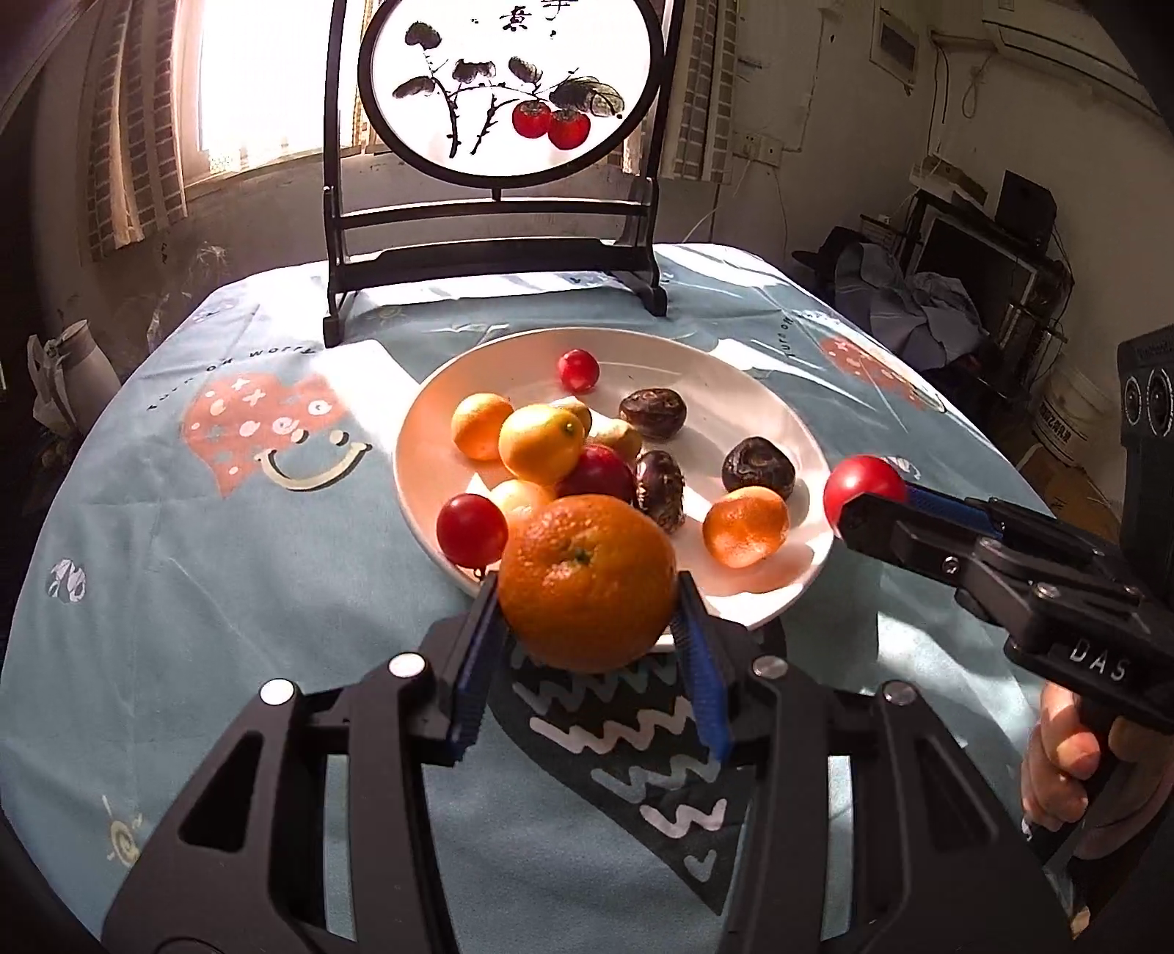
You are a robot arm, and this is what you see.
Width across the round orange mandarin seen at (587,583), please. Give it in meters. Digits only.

0.043

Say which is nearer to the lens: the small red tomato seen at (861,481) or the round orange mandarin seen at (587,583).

round orange mandarin

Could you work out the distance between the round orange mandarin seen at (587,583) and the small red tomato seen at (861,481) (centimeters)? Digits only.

9.5

